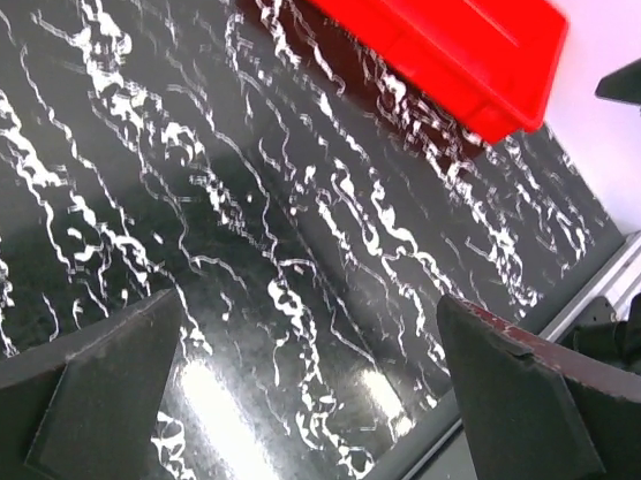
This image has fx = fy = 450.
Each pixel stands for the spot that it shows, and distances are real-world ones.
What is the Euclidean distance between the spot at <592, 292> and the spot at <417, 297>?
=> 310 millimetres
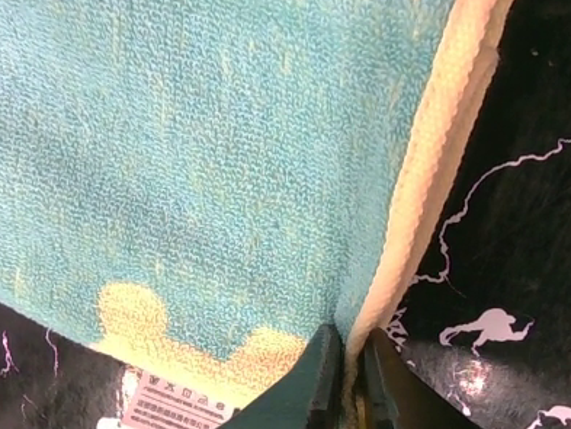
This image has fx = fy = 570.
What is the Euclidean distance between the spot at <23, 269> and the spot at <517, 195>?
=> 142 millimetres
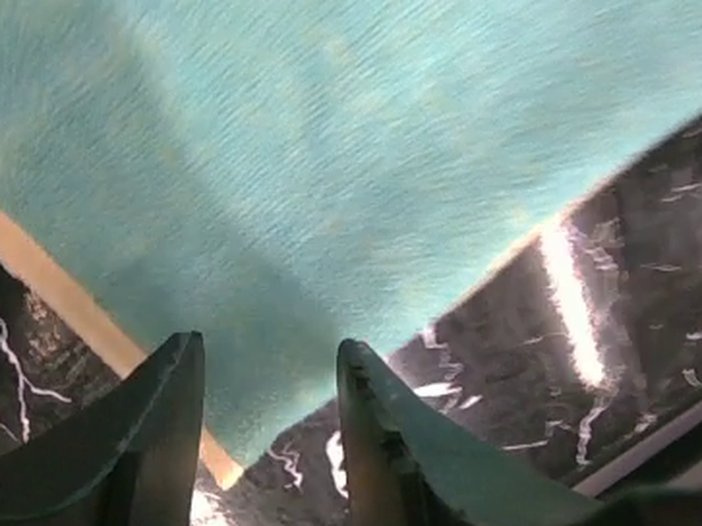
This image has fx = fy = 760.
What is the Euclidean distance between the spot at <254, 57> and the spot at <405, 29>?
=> 31 millimetres
